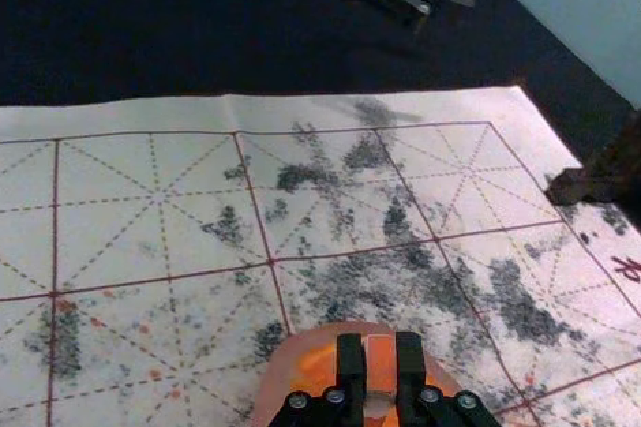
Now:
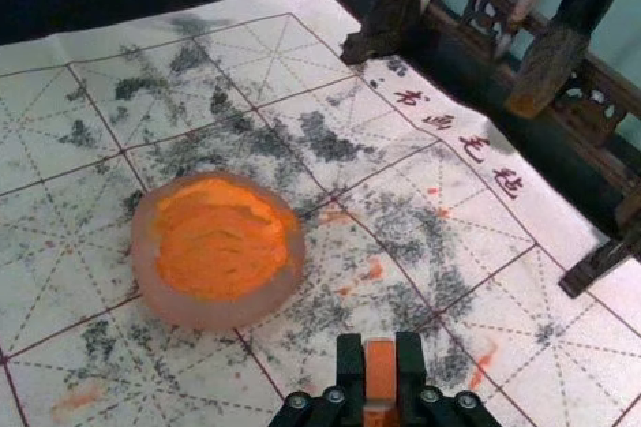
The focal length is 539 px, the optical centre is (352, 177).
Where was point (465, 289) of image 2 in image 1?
out of view
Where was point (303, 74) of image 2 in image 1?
[499, 205]
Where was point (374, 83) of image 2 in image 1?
[585, 238]
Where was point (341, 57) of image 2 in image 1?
[546, 193]
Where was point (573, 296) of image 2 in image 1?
out of view
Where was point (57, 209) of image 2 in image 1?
[177, 324]
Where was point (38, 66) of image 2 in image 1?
[203, 128]
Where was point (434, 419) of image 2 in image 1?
on the gripper
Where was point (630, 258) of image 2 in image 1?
out of view
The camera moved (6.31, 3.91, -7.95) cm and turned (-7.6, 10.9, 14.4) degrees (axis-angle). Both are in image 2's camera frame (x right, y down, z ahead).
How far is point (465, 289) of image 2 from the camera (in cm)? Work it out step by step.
In image 1: out of view, so can't triangulate
Depth ≈ 32.0 cm
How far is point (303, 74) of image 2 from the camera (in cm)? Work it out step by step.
In image 1: (499, 205)
Lens distortion: small
Without the rotation = (499, 205) rotated by (7.6, -10.9, -14.4) degrees = (388, 110)
Disparity in x = 388 − 303 = 85 px
Pixels from centre = 388 − 352 = 36 px
Depth = (focal length × move right − pixels from centre × move ahead) / disparity = (539 × 6.31 − 36 × (-7.95)) / 85 = (3401.09 − (-286.2)) / 85 = 3687.29 / 85 = 43.4 cm
